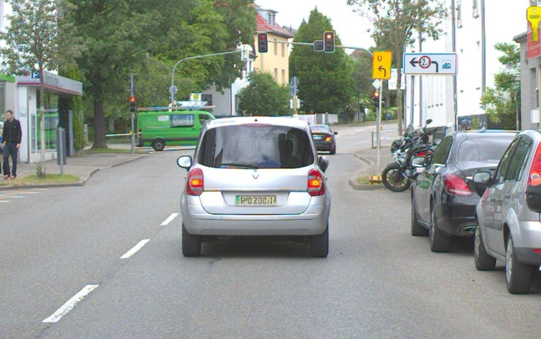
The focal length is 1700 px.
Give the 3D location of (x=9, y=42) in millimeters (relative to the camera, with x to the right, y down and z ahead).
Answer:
(-8064, -3894, 52615)

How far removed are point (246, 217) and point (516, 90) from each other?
32.6m

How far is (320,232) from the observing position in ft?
59.9

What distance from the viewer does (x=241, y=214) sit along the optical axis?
59.7 feet

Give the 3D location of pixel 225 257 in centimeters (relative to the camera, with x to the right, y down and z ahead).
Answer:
(-51, 99, 1935)

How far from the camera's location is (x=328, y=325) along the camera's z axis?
1289cm

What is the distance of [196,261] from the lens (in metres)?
18.8

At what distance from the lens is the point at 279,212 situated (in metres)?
18.2

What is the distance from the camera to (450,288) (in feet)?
51.4

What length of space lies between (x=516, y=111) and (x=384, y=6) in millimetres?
8932

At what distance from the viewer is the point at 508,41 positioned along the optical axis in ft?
165

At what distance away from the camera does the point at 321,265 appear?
59.6ft

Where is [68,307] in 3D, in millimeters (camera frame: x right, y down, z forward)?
(-1693, 1151, 14361)

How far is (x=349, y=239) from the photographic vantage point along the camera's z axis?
73.4 ft
